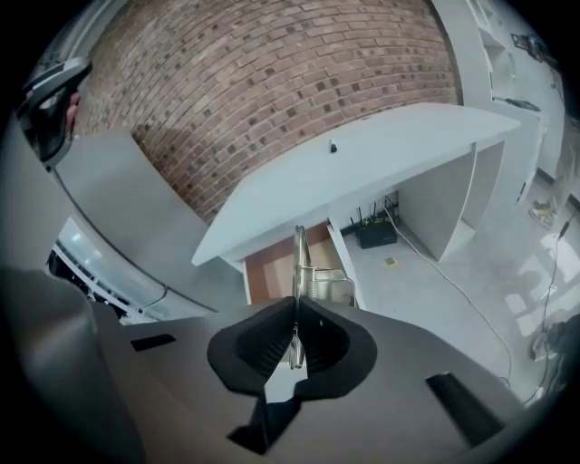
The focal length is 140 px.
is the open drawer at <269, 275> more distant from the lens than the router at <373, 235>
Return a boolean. False
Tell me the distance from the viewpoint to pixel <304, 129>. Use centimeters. ~60.0 cm.
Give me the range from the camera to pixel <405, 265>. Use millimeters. ~658 mm.
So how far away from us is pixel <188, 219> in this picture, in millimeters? ~681 mm.
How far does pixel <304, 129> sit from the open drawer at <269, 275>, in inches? ~27.7 in.
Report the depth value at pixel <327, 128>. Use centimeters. ~60.3 cm.
